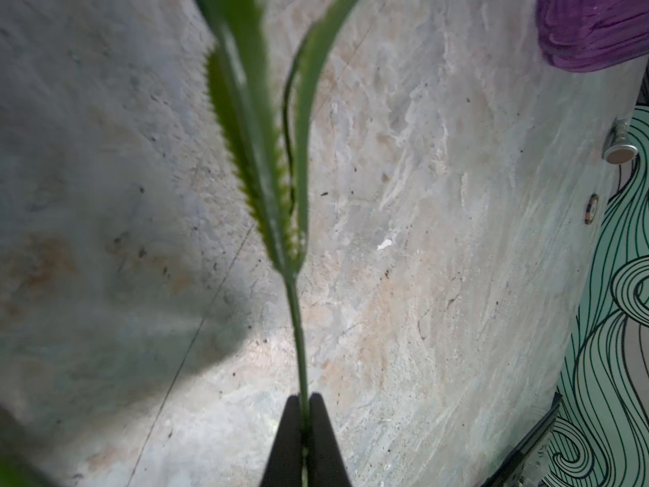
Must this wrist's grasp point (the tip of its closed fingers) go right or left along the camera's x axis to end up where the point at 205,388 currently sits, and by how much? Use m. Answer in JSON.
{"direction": "left", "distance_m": 0.040}

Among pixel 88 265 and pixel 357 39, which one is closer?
pixel 88 265

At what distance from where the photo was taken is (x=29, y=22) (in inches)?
2.35

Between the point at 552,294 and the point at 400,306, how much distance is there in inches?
13.07

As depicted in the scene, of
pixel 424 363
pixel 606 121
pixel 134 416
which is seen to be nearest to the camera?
pixel 134 416

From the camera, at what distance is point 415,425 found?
0.215m

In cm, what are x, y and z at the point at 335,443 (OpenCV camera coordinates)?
(0.3, 4.9, 7.0)

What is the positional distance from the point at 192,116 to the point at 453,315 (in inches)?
8.48

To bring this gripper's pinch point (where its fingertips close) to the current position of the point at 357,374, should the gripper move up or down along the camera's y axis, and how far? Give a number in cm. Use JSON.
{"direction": "down", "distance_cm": 2.0}

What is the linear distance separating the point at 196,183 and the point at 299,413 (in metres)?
0.076

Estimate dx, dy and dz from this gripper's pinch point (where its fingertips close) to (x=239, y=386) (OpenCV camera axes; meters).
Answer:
(-0.029, 0.004, 0.018)

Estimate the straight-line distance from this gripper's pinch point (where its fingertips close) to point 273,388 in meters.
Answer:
0.035

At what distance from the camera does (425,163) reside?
0.535 feet

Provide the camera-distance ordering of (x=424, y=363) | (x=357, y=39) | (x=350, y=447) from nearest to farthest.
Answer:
(x=357, y=39)
(x=350, y=447)
(x=424, y=363)

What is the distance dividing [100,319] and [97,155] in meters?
0.045

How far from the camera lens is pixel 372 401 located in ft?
0.570

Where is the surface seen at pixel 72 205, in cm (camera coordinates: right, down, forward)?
(-6.9, -1.0, 7.0)

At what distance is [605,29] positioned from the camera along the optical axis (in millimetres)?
195

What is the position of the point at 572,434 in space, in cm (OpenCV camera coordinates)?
(48.1, 34.8, 56.3)

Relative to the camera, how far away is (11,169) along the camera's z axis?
2.42 inches

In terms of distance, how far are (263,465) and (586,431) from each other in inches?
27.95

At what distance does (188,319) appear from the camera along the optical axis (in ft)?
0.309

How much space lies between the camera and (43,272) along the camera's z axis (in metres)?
0.068

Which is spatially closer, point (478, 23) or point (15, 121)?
point (15, 121)

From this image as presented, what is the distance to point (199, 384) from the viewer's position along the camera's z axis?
0.331 ft

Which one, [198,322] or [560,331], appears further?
[560,331]

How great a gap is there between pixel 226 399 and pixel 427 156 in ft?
0.512
